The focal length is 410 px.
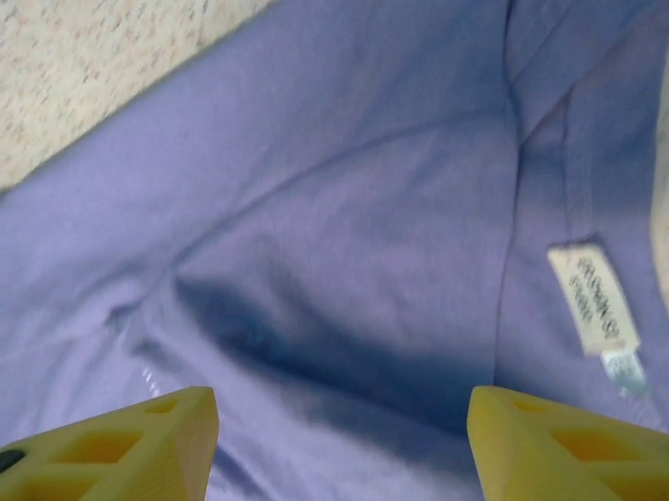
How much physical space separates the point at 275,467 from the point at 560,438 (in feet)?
0.558

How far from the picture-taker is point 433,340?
165mm

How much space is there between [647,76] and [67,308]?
307mm

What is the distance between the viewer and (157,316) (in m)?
0.206

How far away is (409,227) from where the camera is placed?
0.159m

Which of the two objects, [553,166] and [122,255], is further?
[122,255]

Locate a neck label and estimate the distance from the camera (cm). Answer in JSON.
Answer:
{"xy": [595, 301], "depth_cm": 13.8}

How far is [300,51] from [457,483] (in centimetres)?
16.5

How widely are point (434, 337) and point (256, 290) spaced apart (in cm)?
8.4

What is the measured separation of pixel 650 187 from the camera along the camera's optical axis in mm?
126

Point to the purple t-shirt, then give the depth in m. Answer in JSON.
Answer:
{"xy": [315, 209], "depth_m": 0.173}

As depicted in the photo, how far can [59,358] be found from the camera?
0.892 ft

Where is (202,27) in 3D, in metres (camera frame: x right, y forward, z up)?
(-0.057, 0.174, 0.097)

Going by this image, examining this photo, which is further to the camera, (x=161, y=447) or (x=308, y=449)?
(x=308, y=449)

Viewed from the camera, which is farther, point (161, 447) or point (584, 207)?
point (584, 207)

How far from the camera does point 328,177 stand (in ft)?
0.549

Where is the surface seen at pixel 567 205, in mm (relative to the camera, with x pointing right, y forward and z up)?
(77, 136, 17)

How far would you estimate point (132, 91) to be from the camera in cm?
19.6

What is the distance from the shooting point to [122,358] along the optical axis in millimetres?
243
